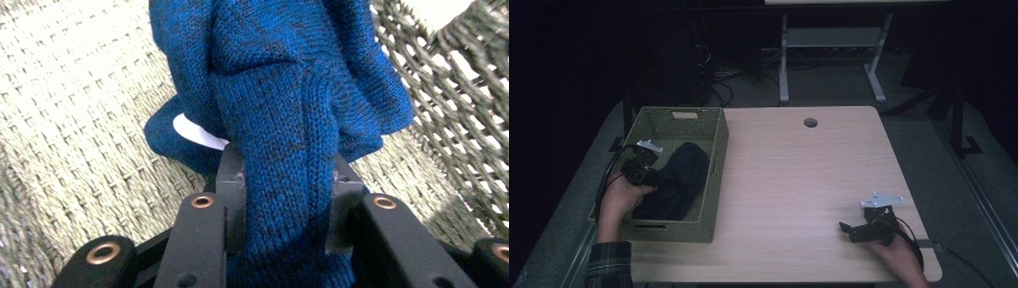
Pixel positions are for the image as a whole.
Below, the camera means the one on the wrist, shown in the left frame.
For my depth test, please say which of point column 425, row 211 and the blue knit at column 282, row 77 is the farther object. My answer is point column 425, row 211.
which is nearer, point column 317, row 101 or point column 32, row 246 That's point column 317, row 101.
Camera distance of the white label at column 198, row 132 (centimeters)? About 11.2 cm from the camera.
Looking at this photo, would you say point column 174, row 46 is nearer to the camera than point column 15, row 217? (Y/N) Y.
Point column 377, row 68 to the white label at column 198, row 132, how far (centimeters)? roughly 7.4 cm
